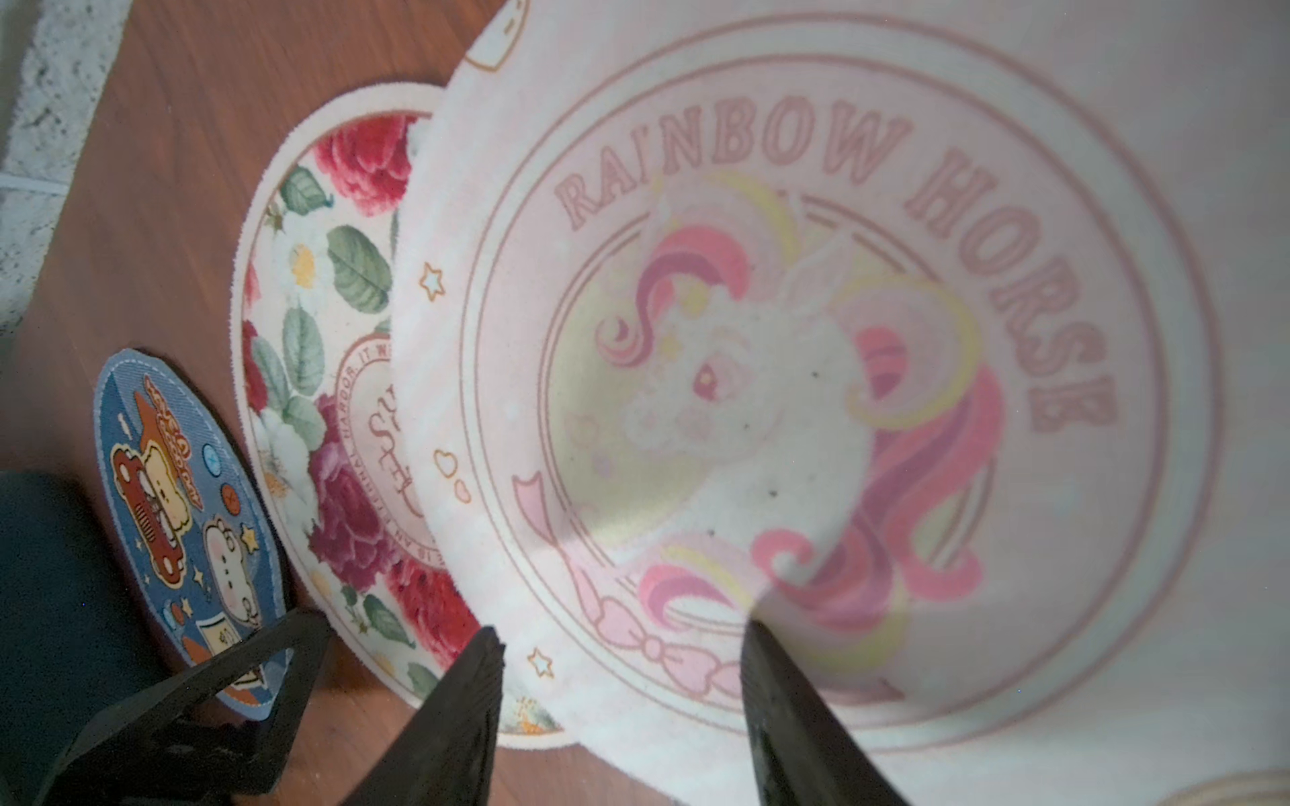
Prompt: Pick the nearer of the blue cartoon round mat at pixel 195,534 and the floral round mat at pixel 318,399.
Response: The floral round mat

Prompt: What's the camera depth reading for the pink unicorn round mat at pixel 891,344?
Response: ~7.3 centimeters

